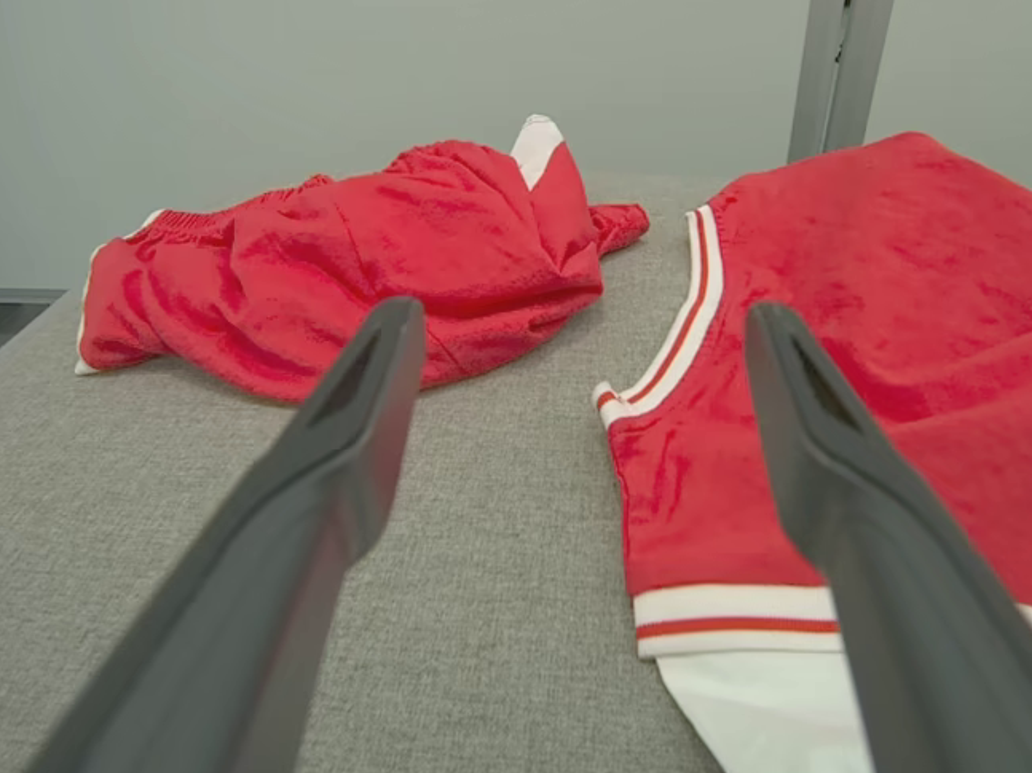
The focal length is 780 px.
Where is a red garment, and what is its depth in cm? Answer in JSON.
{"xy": [244, 287], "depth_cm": 30.6}
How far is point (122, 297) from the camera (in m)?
0.311
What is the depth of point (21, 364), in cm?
33.8
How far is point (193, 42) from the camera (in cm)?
75.3
